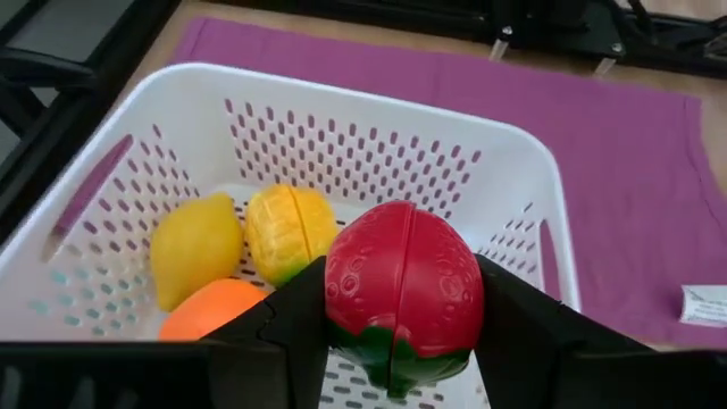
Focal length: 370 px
[request] If someone meant to list the red toy fruit at (404, 294) and the lemon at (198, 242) from left to right but mistakenly went right to left, which would they name first, the red toy fruit at (404, 294) or the lemon?
[reply] The red toy fruit.
[request] Sweeping the gripper from the image's right edge toward its left edge, which object does it meet first, the lemon or the red toy fruit at (404, 294)?
[reply] The red toy fruit.
[request] Would the lemon lead if the red toy fruit at (404, 294) and the lemon got reeled in toward the camera together?
[reply] No.
[request] Suppose a person claims the red toy fruit at (404, 294) is closer to the lens than the lemon. Is that person right or wrong?
[reply] Right.
